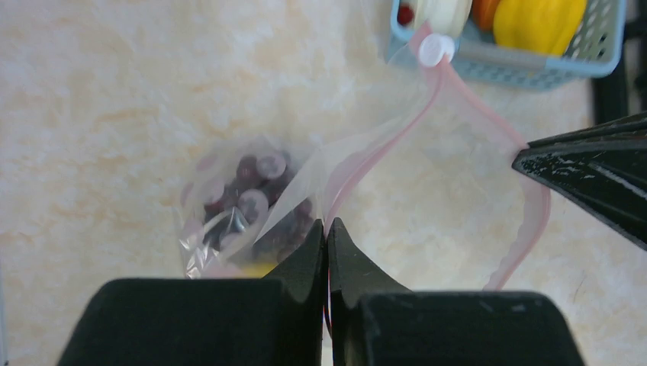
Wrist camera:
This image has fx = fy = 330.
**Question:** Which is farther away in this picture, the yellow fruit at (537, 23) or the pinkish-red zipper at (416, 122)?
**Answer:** The pinkish-red zipper.

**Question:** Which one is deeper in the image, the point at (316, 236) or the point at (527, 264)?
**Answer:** The point at (527, 264).

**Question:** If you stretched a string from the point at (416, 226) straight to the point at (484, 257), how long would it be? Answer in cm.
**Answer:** 8.2 centimeters.

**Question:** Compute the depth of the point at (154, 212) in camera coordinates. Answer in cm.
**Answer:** 36.5 centimeters.

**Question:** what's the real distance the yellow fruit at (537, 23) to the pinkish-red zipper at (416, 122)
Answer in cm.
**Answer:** 14.4 centimeters.

